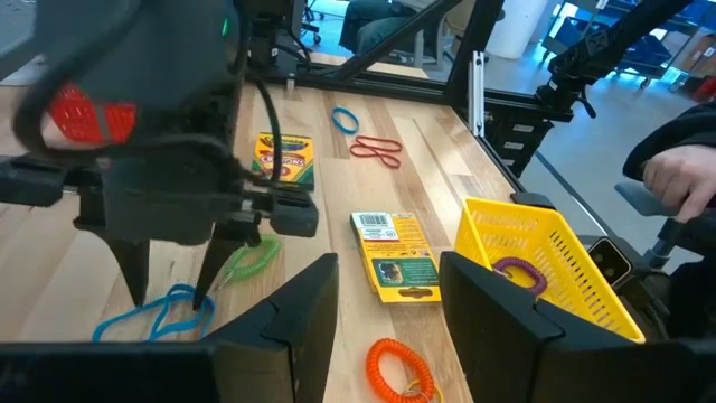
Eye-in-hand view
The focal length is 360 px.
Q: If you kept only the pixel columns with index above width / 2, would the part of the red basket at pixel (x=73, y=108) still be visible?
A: no
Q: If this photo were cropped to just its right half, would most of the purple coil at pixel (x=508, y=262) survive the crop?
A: yes
